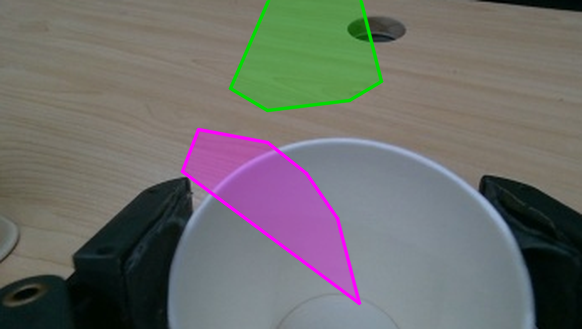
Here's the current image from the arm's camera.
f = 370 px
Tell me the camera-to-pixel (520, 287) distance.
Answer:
6.3 centimetres.
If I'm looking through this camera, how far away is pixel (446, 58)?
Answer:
27.7 centimetres.
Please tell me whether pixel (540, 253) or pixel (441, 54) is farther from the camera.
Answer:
Pixel (441, 54).
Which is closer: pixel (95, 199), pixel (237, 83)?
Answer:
Pixel (95, 199).
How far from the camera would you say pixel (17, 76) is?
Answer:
30.1 centimetres.
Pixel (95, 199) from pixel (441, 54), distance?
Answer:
25.8 centimetres.
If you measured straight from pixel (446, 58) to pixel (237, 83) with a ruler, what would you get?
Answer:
16.0 centimetres.
